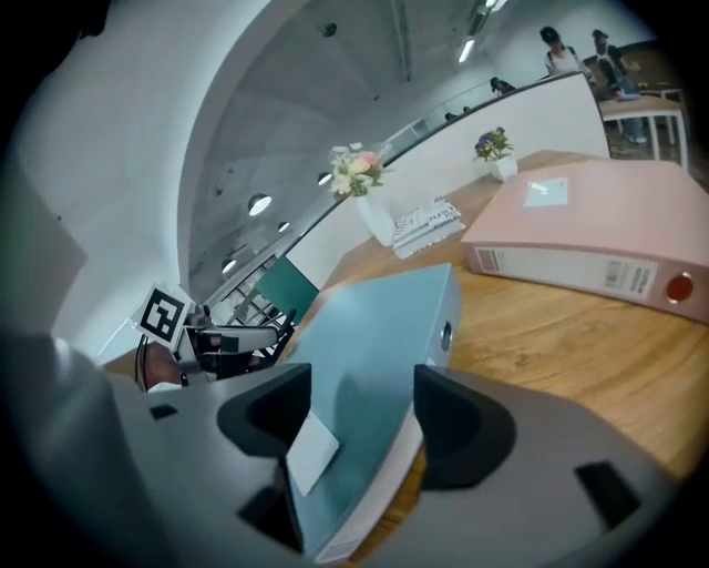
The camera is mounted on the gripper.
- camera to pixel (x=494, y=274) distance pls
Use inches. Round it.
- In camera coordinates, pixel (x=494, y=274) has a depth of 7 in.
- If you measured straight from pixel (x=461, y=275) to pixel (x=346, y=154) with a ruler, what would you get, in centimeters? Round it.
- The estimated distance from pixel (x=346, y=154) to pixel (x=461, y=275) is 39 cm.
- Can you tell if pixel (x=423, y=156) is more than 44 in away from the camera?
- No.
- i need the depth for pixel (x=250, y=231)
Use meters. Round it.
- The camera sees pixel (x=250, y=231) at a depth of 5.02 m.
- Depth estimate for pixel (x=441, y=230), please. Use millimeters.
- The camera sees pixel (x=441, y=230) at a depth of 337 mm.
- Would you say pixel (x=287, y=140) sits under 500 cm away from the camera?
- Yes.
